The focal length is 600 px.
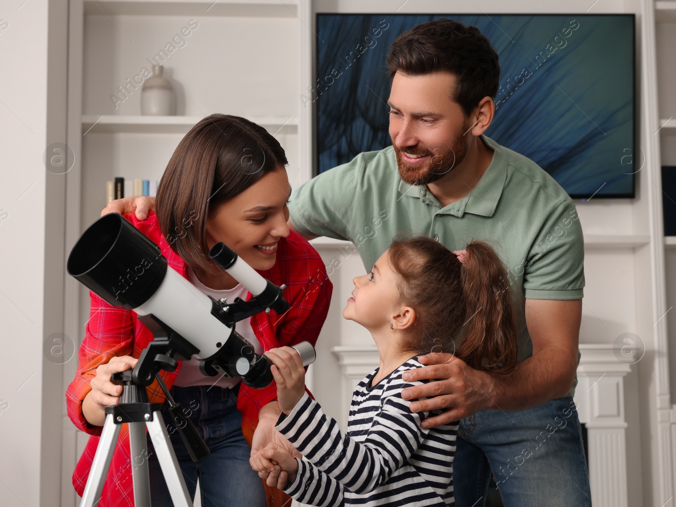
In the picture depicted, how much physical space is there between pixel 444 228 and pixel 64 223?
1.81 m

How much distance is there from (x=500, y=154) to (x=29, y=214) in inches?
70.2

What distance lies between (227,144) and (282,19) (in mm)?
1867

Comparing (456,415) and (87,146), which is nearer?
(456,415)

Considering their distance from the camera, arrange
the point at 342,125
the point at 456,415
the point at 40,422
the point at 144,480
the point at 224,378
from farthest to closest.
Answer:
the point at 342,125 > the point at 40,422 > the point at 224,378 > the point at 456,415 > the point at 144,480

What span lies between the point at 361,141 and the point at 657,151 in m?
1.31

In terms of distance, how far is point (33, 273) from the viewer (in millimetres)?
2297

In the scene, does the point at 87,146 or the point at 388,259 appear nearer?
the point at 388,259

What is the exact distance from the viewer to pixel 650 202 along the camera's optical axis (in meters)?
2.64

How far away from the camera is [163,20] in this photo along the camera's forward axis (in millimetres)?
2756

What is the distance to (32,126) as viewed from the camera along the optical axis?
235 centimetres

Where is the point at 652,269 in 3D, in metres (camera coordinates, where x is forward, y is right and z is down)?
(2.63, 1.38, 0.07)

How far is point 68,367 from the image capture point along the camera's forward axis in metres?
2.49

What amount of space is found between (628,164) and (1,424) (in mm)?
2780

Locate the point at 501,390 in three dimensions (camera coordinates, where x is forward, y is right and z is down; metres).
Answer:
(1.16, 0.32, 0.26)

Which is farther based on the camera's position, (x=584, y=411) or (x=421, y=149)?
(x=584, y=411)

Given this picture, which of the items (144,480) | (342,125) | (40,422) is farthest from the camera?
(342,125)

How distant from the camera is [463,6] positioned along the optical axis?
109 inches

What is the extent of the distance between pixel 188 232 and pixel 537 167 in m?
0.88

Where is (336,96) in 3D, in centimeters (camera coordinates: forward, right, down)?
(267, -1, -70)

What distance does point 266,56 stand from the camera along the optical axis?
110 inches

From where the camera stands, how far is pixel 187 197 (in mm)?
1129

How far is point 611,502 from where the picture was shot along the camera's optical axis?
2.51m
